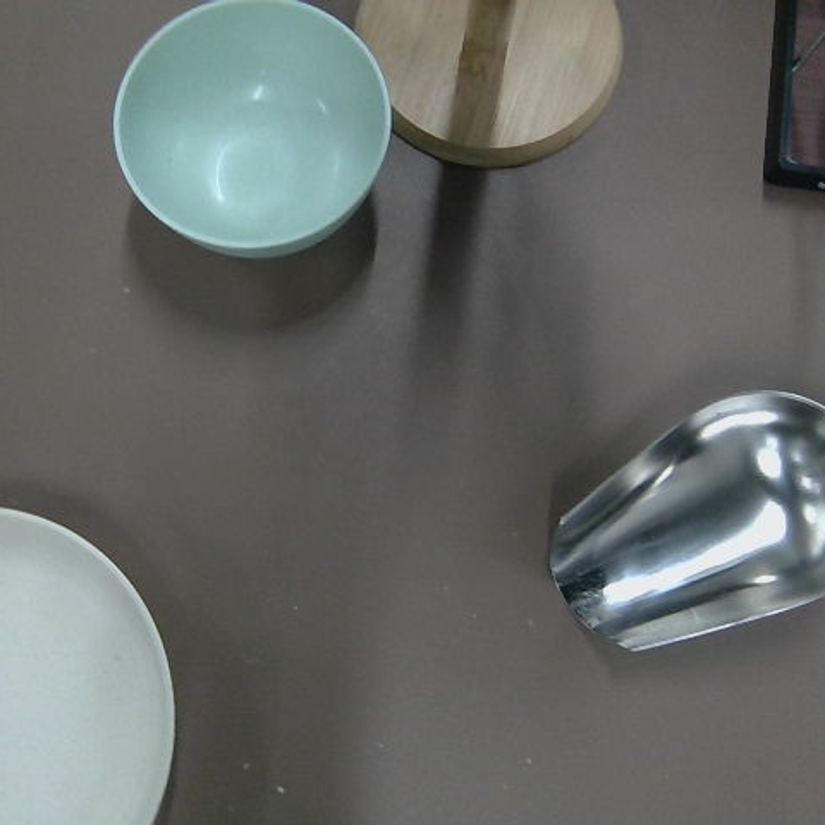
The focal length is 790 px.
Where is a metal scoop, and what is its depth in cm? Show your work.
Location: (746, 514)
Endpoints: (711, 407), (771, 613)
Size in the image = √((771 − 711)² + (613 − 407)²) = 215 px
True size ≈ 9.7 cm
Distance = focal length × true size / size in the image = 790 × 9.7 / 215 = 35.6 cm
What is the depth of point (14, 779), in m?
0.378
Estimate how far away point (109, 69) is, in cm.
45.6
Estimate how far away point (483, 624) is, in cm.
38.9
